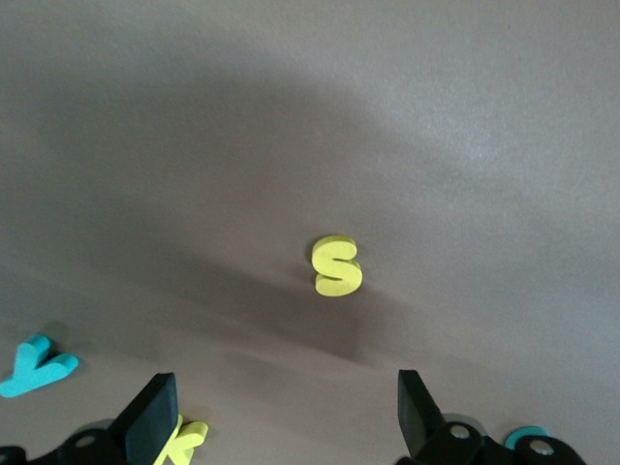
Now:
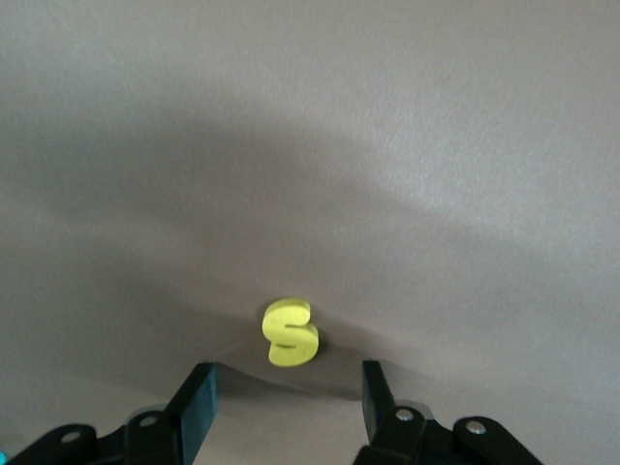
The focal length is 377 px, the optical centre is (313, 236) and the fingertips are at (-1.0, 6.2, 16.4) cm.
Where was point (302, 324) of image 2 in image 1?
[348, 258]
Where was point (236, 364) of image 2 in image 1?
[285, 292]
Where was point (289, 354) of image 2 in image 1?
[334, 285]
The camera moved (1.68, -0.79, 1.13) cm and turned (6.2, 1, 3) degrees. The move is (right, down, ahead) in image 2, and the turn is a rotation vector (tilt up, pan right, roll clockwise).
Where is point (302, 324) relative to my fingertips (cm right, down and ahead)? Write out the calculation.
In image 1: (348, 258)
Lens distortion: small
With the camera's turn undone = (348, 258) rotated by (-6.2, -1, -3) degrees = (344, 298)
Shift in x = 344 - 302 = 42 px
Pixels from centre = 344 - 313 = 31 px
Depth = (focal length * move right - pixels from centre * move ahead) / shift = (377 * 1.68 - 31 * 1.13) / 42 = (633.36 - 35.03) / 42 = 598.33 / 42 = 14.2 cm
Right of the camera = (x - centre x) * depth / focal length = (302 - 313) * 14.2 / 377 = -0.4 cm
Down from the camera = (y - centre y) * depth / focal length = (324 - 236) * 14.2 / 377 = 3.3 cm
From the fingertips = (right, down, depth) - fingertips = (-0.4, 3.3, 14.2) - (-1.0, 6.2, 16.4) = (0.6, -2.9, -2.2) cm
Between the fingers? no
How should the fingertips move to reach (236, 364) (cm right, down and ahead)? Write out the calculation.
In image 1: (285, 292)
Lens distortion: small
With the camera's turn undone = (285, 292) rotated by (-6.2, -1, -3) degrees = (282, 336)
Shift in x = 282 - 236 = 46 px
Pixels from centre = 282 - 313 = -31 px
Depth = (focal length * move right - pixels from centre * move ahead) / shift = (377 * 1.68 - (-31) * 1.13) / 46 = (633.36 - (-35.03)) / 46 = 668.39 / 46 = 14.5 cm
Right of the camera = (x - centre x) * depth / focal length = (236 - 313) * 14.5 / 377 = -3.0 cm
Down from the camera = (y - centre y) * depth / focal length = (364 - 236) * 14.5 / 377 = 4.9 cm
From the fingertips = (right, down, depth) - fingertips = (-3.0, 4.9, 14.5) - (-1.0, 6.2, 16.4) = (-2.0, -1.3, -1.9) cm
Between the fingers? maybe
